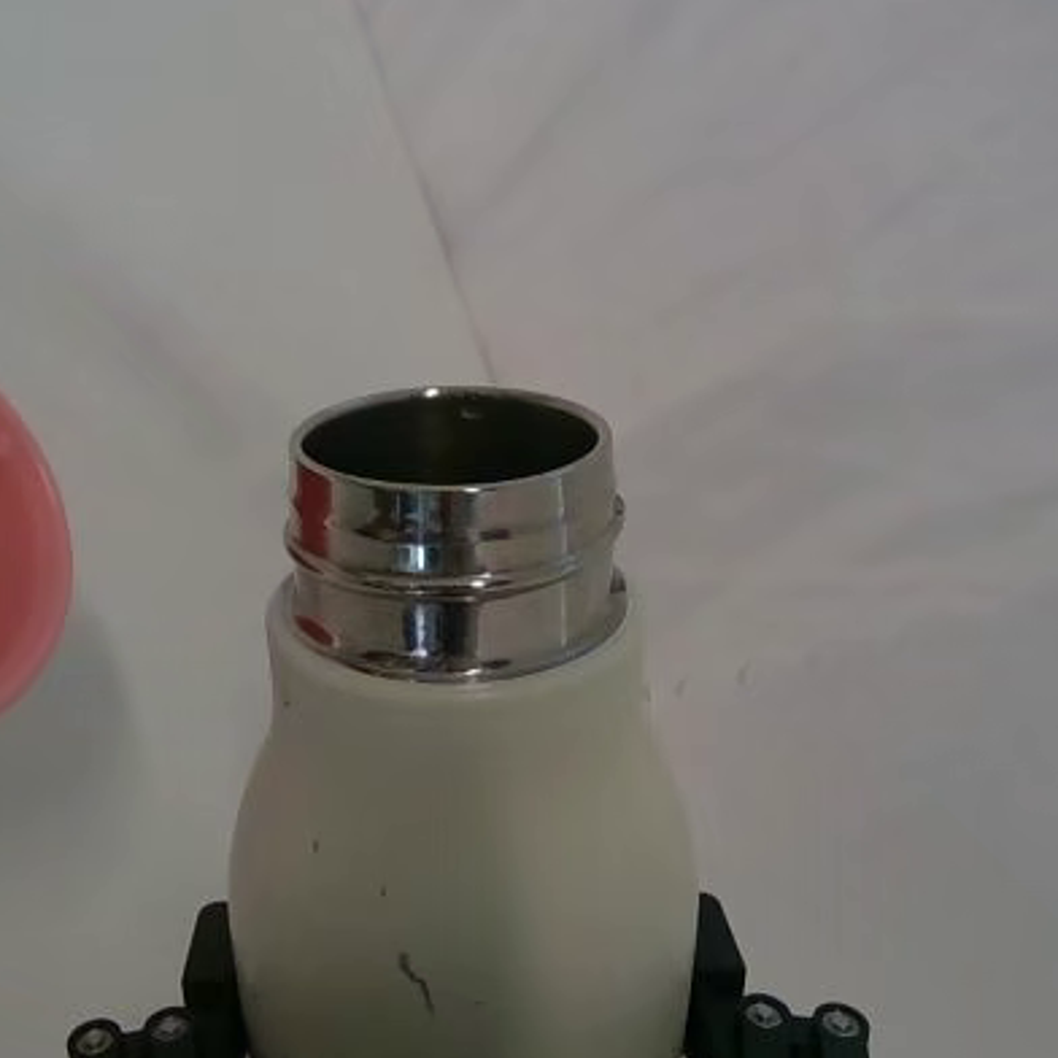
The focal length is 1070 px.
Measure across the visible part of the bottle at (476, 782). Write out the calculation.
True size ≈ 5.6 cm
Edges: (247, 792), (668, 774)
Size in the image = √((668 − 247)² + (792 − 774)²) = 421 px
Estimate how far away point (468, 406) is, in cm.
14.8
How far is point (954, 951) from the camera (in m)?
0.439
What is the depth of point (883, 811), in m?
0.450
